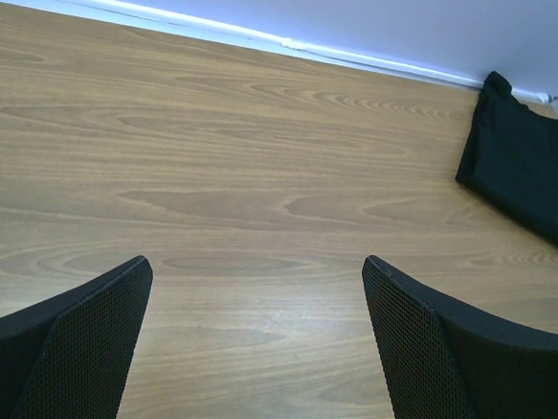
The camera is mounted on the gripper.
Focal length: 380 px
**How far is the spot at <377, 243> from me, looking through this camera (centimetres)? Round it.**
About 48 centimetres.

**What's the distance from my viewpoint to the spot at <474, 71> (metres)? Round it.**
0.65 metres.

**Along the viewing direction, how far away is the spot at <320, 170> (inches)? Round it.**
Approximately 19 inches.

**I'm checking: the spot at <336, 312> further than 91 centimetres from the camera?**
No.

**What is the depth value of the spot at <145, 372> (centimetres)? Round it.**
The depth is 35 centimetres.

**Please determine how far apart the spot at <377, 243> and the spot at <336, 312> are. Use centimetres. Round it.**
Straight line: 11 centimetres.

